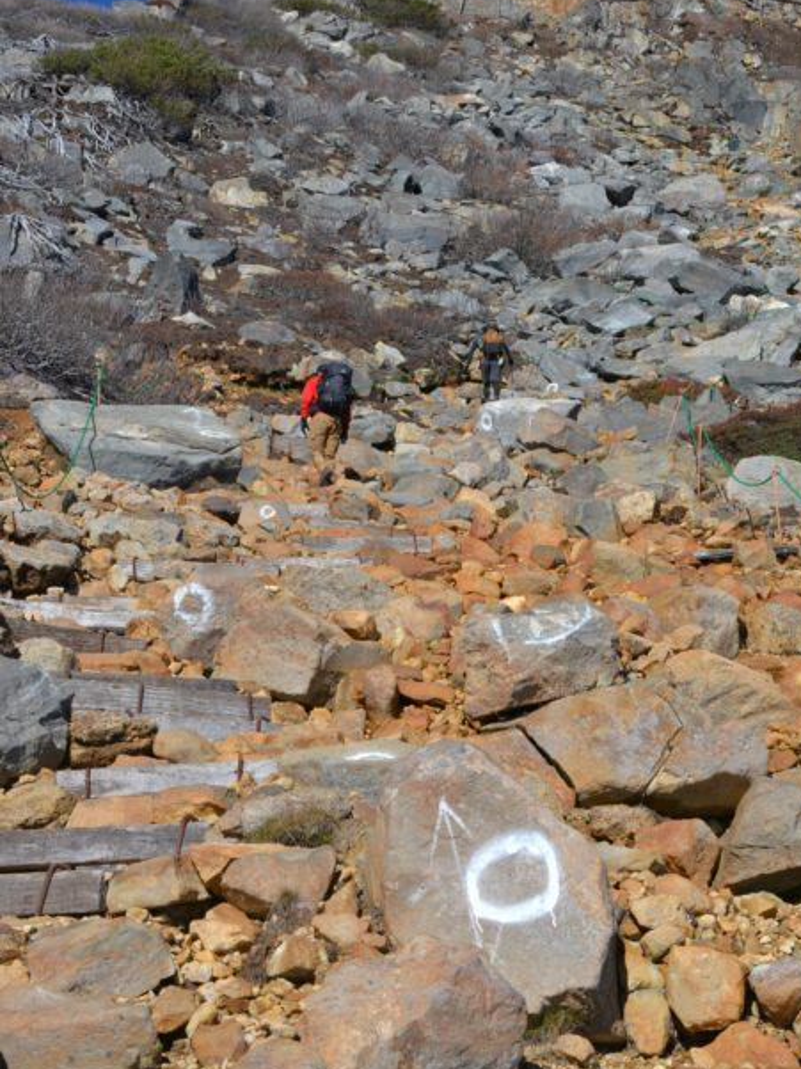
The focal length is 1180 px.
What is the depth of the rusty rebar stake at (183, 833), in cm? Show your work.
Edge pixels: (189, 814), (175, 856)
True size ~ 15.8 cm
Size in pixels = sqrt((189 - 175)**2 + (856 - 814)**2) = 44 px
Depth = focal length * true size / size in pixels = 1180 * 15.8 / 44 = 423.7 cm
